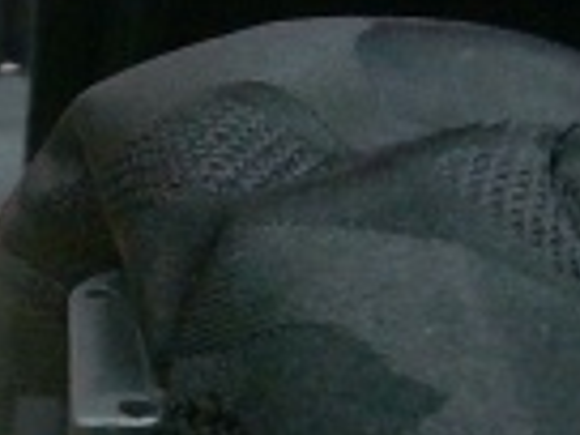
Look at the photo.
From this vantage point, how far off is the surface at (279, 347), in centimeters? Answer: I'd estimate 7.7 cm.
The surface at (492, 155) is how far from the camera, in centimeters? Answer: Looks like 8.9 cm.
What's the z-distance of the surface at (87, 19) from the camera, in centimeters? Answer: The camera is 138.6 cm from the surface at (87, 19).
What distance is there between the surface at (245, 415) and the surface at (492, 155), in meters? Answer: Looks like 0.033 m.
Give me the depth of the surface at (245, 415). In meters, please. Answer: That's 0.075 m.
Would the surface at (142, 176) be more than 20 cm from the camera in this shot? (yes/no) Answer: no
